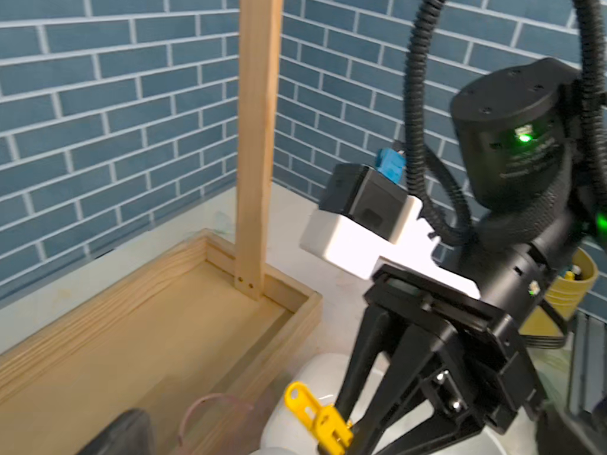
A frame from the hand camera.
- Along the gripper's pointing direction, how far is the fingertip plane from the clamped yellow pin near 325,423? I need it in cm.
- 7 cm
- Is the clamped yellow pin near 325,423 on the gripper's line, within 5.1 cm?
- no
